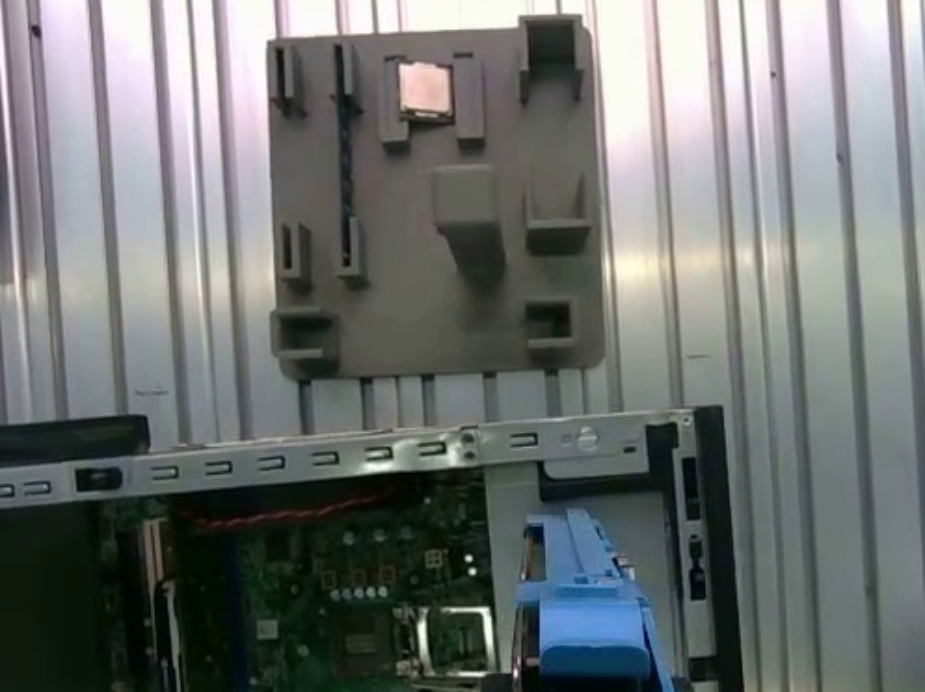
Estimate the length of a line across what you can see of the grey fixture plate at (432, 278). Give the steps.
Physical size ≈ 21.6 cm
Edge pixels: (425, 35), (439, 373)
Apparent size = sqrt((439 - 425)^2 + (373 - 35)^2) = 338 px
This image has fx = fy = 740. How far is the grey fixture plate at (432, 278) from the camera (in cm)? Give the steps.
Distance = focal length * physical size / apparent size = 740 * 21.6 / 338 = 47.3 cm
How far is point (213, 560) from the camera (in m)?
0.43
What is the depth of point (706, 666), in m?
0.31
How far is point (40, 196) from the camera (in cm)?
47.5
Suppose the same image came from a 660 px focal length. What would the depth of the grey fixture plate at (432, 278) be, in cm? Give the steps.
Distance = focal length * physical size / apparent size = 660 * 21.6 / 338 = 42.2 cm
